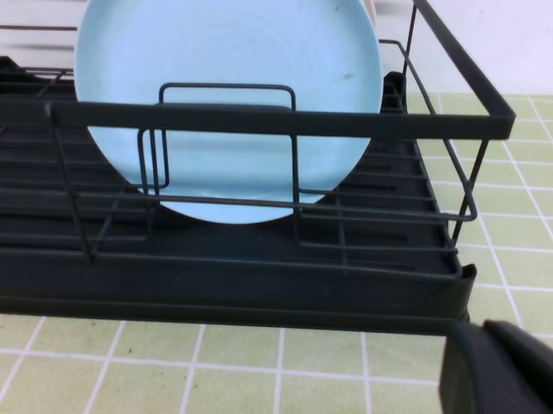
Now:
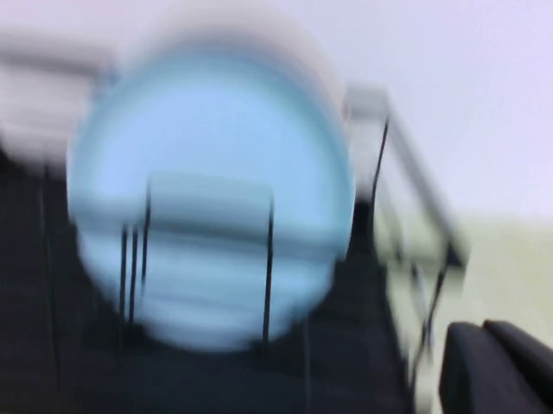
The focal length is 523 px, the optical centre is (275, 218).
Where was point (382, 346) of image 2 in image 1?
[418, 206]
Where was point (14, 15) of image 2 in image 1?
out of view
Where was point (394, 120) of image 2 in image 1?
out of view
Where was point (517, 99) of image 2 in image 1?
out of view
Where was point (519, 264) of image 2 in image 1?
out of view
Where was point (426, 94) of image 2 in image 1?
out of view
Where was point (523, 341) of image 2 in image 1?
on the gripper
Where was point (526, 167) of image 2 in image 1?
out of view
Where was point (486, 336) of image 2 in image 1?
on the gripper
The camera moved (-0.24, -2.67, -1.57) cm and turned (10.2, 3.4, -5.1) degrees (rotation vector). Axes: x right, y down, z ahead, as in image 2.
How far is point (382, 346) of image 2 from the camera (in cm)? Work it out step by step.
Same point in image 1: (418, 206)
Lens distortion: small
With the camera's turn undone = (418, 206) rotated by (-10.2, -3.4, 5.1) degrees = (383, 311)
Disparity in y = 311 − 346 = -35 px
Pixels from centre = 311 − 218 = 93 px
Depth = (focal length × move down − pixels from centre × move ahead) / disparity = (523 × (-2.67) − 93 × (-1.57)) / (-35) = (-1396.41 − (-146.01)) / (-35) = -1250.4 / (-35) = 35.7 cm
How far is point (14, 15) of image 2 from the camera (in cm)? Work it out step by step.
Same point in image 1: out of view, so can't triangulate
Depth by eye ≈ 50.5 cm
